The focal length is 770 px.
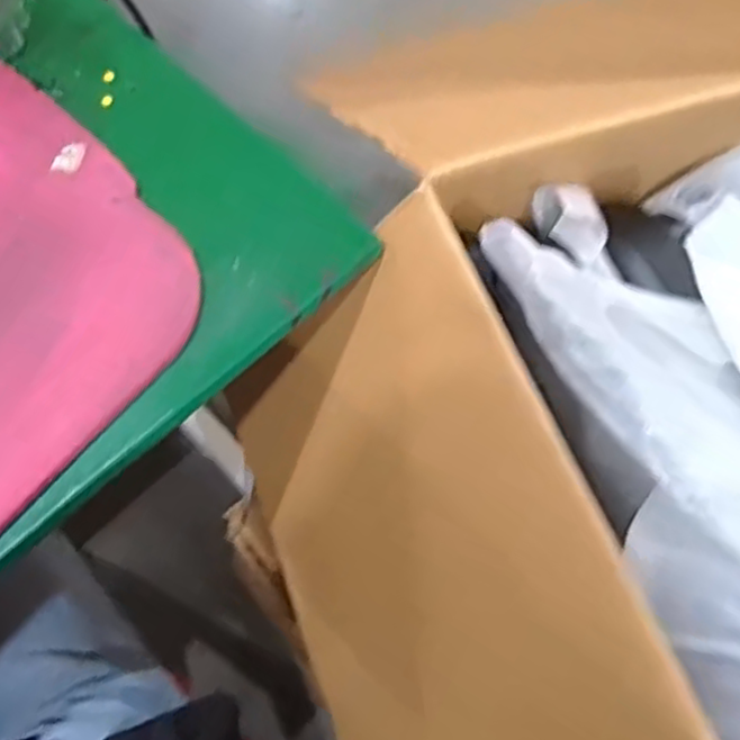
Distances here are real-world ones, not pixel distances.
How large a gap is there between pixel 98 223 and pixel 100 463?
0.138m

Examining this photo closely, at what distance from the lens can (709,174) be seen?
574 millimetres

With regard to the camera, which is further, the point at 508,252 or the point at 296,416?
the point at 296,416

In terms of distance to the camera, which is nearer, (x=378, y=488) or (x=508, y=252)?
(x=508, y=252)

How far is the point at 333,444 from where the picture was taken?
0.519m

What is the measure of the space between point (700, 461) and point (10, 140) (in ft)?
1.364

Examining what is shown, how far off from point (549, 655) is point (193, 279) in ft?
0.879

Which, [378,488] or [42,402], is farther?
[378,488]

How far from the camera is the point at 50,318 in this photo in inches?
15.56

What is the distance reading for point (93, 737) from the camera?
19.66 inches

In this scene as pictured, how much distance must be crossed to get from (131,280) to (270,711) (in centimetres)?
85.0

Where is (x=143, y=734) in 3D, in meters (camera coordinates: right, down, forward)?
(-0.147, 0.231, 0.497)

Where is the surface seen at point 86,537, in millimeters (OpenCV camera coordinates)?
(-428, 249, 1131)

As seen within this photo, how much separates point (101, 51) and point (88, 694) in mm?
439

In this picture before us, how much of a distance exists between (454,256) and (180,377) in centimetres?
16.3

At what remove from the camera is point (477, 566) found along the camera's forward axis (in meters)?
0.450

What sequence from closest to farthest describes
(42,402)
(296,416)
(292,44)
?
(42,402)
(296,416)
(292,44)

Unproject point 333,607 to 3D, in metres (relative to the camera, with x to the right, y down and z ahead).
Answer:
(-0.028, 0.159, 0.542)

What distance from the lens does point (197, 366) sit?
1.332 ft

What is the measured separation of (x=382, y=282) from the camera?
0.464m

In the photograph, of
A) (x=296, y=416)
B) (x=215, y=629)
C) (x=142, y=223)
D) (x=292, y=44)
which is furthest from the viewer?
(x=292, y=44)

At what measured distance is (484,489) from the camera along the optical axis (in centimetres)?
43.6

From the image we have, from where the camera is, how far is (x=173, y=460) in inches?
45.19
